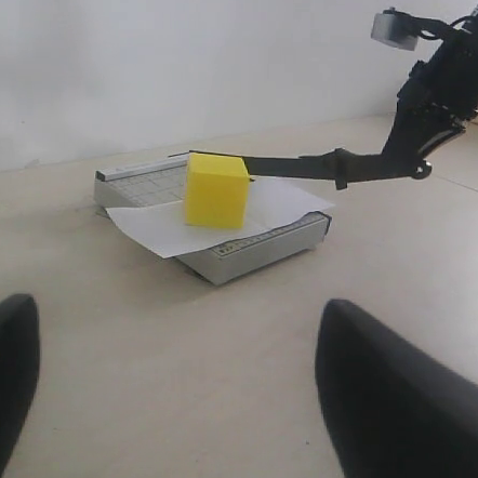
Operator: In this image, is the cube less than 0.8 m from the tips of the fingers? Return a boolean.
Robot: true
